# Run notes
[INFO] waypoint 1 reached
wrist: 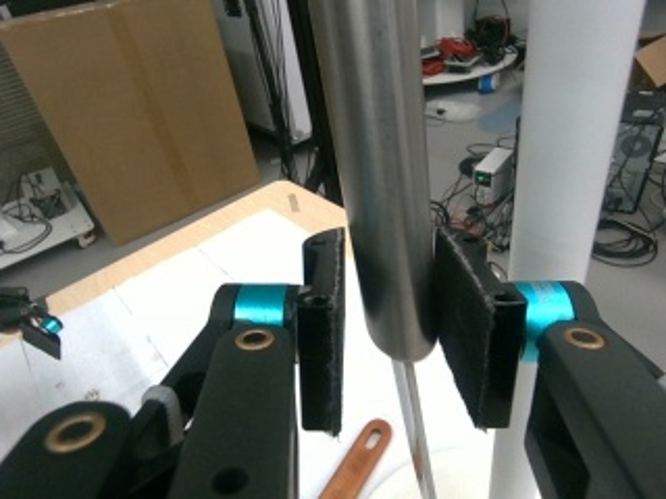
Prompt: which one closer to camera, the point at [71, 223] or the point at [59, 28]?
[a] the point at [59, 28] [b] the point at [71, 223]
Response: a

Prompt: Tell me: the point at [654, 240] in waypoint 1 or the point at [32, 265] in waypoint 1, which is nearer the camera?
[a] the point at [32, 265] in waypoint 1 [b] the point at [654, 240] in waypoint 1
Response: b

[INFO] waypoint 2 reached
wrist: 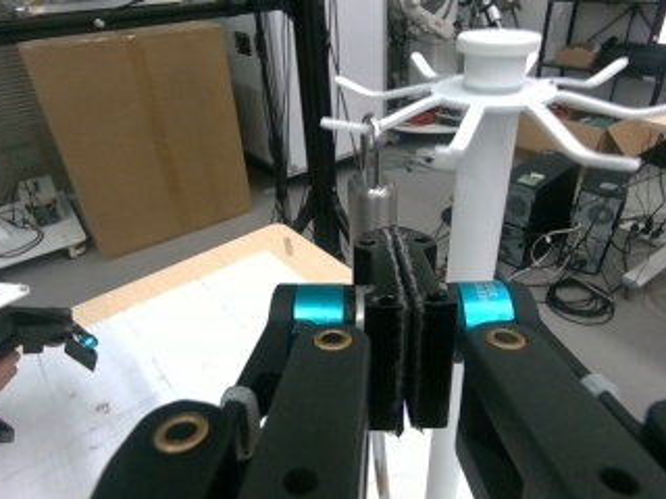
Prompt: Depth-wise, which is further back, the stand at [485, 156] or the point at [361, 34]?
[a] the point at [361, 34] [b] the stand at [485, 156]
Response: a

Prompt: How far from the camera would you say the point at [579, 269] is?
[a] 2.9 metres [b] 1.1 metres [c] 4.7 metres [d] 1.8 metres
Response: d

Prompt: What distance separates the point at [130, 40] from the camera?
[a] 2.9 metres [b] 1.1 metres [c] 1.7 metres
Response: c

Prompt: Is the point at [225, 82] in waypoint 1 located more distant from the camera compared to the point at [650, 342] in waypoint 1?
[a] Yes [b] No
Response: a

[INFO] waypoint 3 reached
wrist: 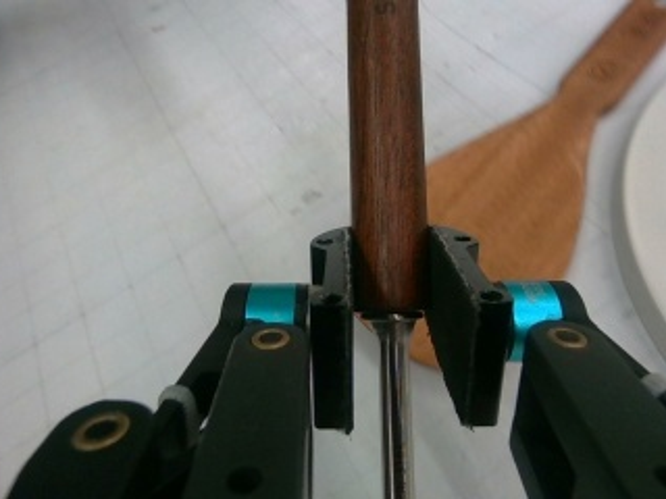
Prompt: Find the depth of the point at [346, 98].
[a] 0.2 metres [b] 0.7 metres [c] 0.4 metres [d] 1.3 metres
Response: a

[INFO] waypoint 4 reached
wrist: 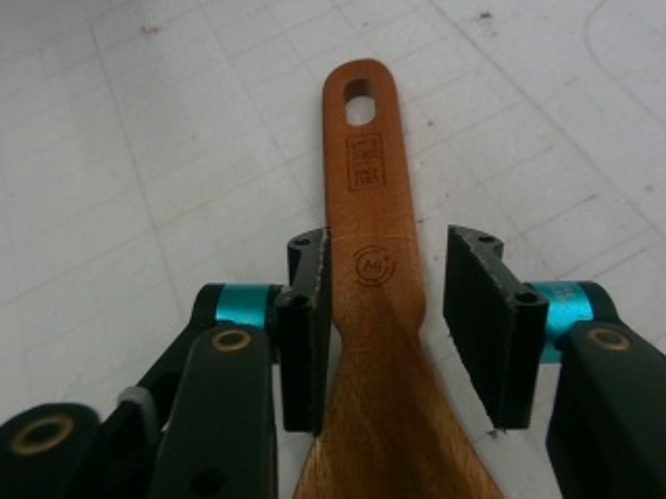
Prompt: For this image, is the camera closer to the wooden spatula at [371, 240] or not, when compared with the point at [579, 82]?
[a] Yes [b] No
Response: a

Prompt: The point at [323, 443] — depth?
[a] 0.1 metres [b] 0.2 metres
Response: a

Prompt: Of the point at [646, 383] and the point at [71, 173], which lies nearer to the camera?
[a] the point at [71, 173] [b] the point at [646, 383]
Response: b

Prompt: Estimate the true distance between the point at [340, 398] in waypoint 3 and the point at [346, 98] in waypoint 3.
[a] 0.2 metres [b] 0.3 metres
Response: a

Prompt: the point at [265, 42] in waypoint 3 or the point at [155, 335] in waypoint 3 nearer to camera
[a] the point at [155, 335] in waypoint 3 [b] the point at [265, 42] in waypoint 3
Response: a

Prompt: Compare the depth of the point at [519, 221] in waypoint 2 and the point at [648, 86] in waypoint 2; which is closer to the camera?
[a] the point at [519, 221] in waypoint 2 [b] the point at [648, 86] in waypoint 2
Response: a

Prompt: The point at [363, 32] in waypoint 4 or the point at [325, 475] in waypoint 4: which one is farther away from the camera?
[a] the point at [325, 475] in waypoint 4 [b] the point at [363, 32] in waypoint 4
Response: b

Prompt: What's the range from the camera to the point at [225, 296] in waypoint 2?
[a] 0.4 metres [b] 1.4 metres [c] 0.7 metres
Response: c

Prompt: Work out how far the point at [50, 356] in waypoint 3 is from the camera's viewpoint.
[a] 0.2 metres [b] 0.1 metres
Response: a

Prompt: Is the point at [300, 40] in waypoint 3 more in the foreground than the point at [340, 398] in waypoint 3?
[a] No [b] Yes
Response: a

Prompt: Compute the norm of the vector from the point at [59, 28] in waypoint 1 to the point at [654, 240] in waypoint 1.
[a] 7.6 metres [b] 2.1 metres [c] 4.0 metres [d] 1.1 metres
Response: b

